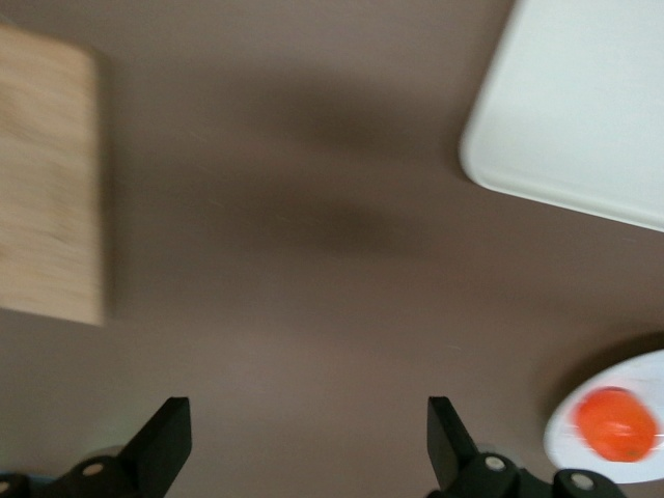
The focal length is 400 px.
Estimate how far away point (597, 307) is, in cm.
38.6
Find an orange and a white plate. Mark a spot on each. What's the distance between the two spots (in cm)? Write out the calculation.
Orange: at (616, 425), depth ≈ 41.5 cm
White plate: at (565, 129), depth ≈ 29.8 cm
Offset across the image ≈ 29.8 cm
Depth offset = 41.5 − 29.8 = 11.7 cm
Total distance = √(offset across the image² + depth offset²) = √(29.8² + 11.7²) = 32.0 cm
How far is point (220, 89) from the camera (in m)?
0.283
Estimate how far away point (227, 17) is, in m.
0.261
